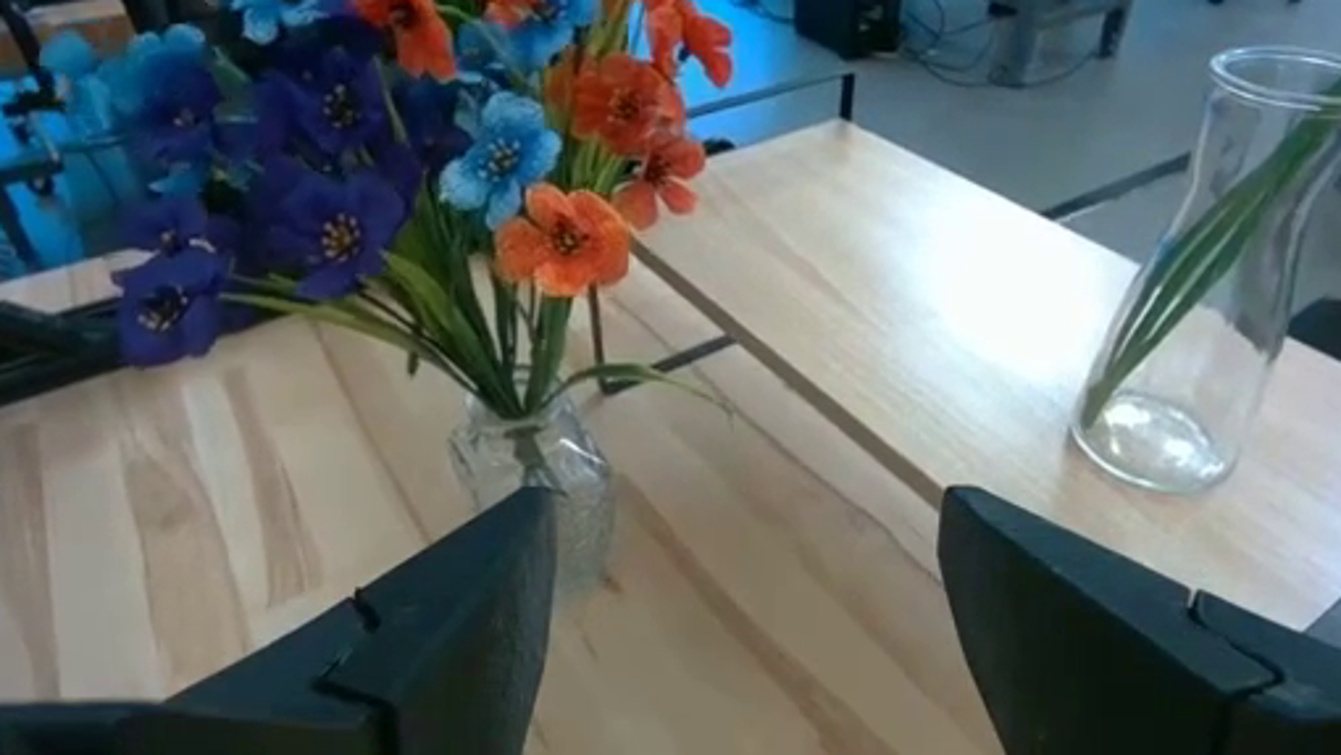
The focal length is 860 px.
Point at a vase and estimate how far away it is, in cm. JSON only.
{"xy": [1160, 416], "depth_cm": 31.7}
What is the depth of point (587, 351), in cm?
62.2
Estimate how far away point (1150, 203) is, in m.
2.488
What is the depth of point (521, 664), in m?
0.089
